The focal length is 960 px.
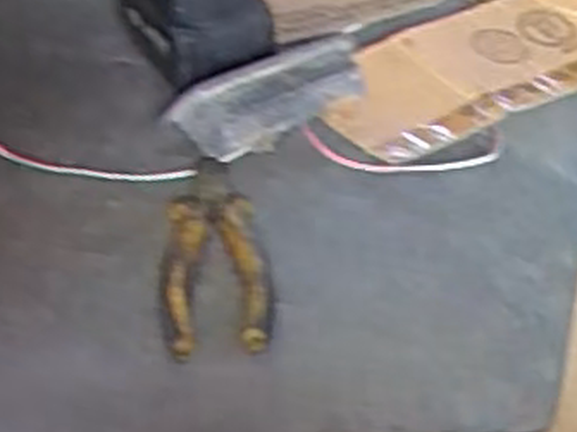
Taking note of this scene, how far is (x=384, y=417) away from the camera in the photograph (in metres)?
0.459

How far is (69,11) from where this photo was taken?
804 millimetres

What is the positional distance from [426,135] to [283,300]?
191 mm

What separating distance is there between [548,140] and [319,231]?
203mm

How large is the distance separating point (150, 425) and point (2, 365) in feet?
0.268

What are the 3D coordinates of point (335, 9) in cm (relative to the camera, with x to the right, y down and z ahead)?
(3.8, -16.8, 78.0)

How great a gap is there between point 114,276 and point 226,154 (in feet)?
0.397

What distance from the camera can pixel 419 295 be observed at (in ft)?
1.716

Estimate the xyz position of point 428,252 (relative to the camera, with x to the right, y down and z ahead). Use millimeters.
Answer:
(81, 21, 554)

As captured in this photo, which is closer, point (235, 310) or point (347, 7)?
point (235, 310)

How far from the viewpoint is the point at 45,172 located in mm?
593

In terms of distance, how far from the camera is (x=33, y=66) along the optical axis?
0.716 metres

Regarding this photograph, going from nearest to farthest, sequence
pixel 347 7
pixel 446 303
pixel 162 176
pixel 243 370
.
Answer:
pixel 243 370 → pixel 446 303 → pixel 162 176 → pixel 347 7

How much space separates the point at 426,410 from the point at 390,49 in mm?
319

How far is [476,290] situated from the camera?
539mm

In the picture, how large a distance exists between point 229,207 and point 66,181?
10.9 centimetres

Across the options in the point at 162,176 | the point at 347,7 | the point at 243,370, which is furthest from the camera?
the point at 347,7

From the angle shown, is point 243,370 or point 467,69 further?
point 467,69

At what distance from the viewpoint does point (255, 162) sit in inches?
23.73

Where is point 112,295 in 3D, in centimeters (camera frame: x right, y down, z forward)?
(-9.1, 4.1, 50.1)

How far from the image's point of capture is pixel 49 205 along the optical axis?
57.4 centimetres

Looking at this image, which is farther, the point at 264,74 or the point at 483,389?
the point at 264,74

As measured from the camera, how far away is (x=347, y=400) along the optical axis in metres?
0.460
